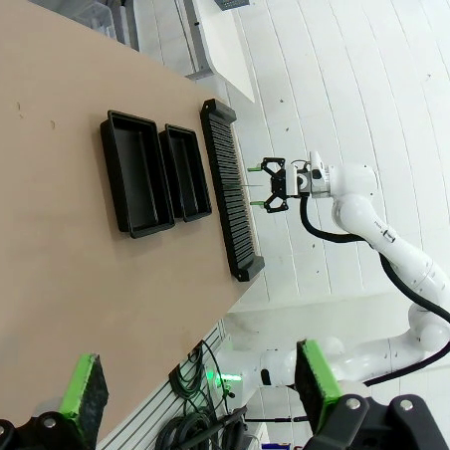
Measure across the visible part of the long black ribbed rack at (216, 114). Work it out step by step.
Real size ~ 47.2 cm
Edge pixels: (214, 99), (249, 280)
Size in the image = sqrt((249 - 214)**2 + (280 - 99)**2) = 184 px
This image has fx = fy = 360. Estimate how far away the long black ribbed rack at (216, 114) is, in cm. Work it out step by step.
Depth = focal length * real size / size in the image = 360 * 47.2 / 184 = 92.3 cm
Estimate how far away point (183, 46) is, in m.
2.089
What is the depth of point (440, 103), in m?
1.581
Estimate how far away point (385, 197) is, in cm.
181.4
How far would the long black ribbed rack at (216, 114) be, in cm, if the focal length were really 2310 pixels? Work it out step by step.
Depth = focal length * real size / size in the image = 2310 * 47.2 / 184 = 592.6 cm
